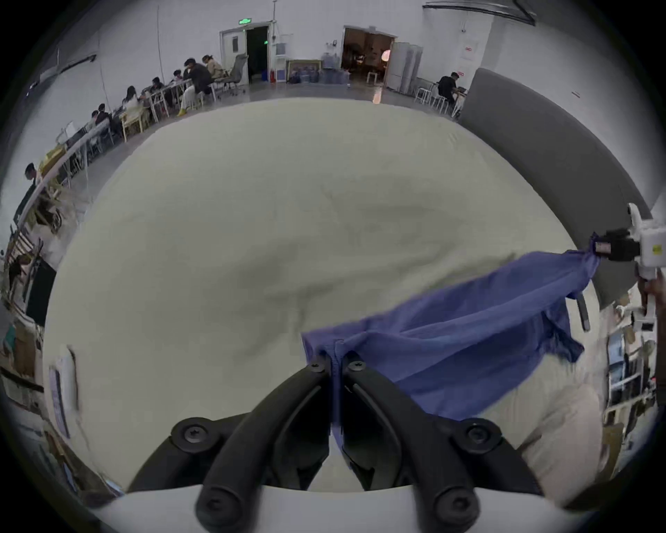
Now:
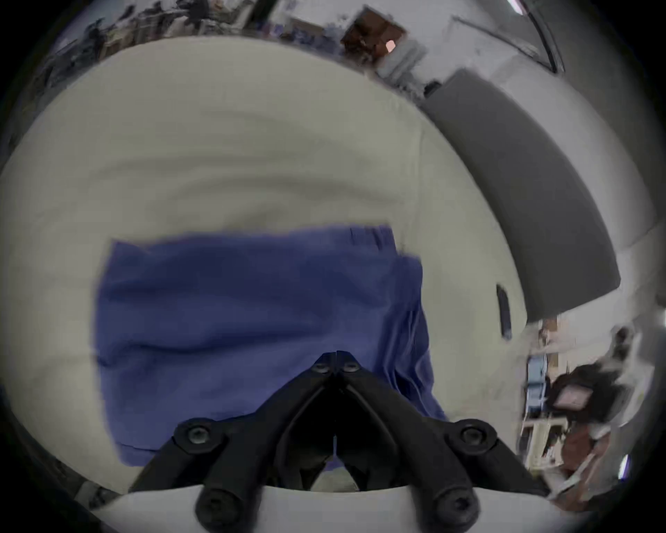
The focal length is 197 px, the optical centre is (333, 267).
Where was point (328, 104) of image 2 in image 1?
[438, 170]
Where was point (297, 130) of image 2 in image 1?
[451, 216]
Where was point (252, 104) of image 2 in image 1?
[404, 192]
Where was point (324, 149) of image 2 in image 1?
[473, 229]
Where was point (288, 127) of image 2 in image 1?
[445, 214]
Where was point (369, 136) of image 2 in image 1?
[478, 196]
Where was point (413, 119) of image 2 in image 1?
[474, 146]
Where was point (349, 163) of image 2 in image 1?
[489, 235]
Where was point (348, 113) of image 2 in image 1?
[454, 175]
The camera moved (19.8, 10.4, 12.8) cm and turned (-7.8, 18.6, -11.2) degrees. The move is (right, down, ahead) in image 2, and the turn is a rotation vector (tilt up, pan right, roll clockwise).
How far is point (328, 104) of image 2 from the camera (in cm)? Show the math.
Same point in image 1: (438, 170)
Lens distortion: too large to triangulate
Depth ~ 36.6 cm
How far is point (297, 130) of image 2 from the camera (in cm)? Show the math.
Same point in image 1: (451, 216)
Lens distortion: too large to triangulate
Depth ~ 26.8 cm
